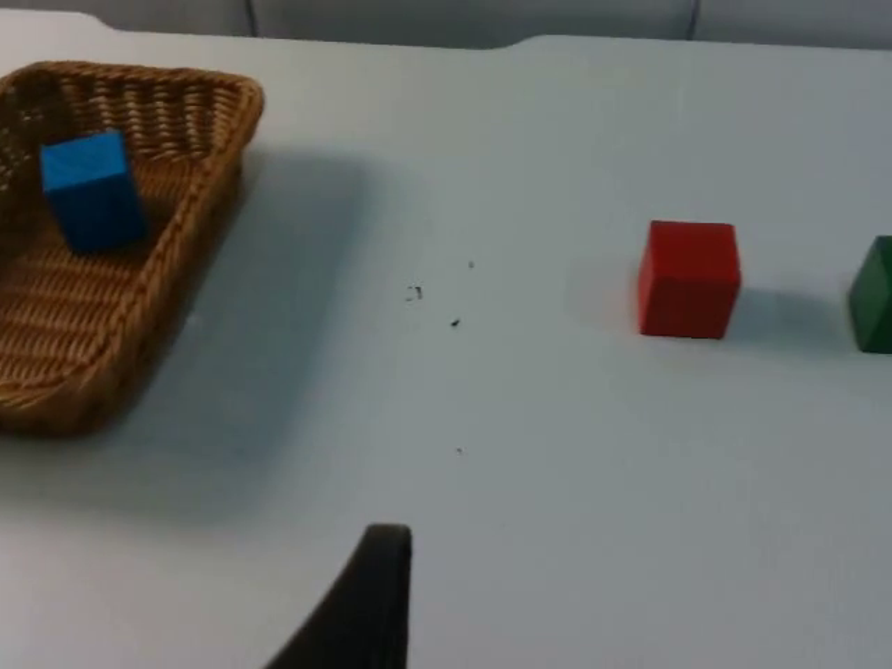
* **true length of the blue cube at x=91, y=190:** 72 millimeters.
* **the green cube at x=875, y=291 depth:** 498 millimeters.
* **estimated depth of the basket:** 517 millimeters.
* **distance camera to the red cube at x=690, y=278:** 476 millimeters.
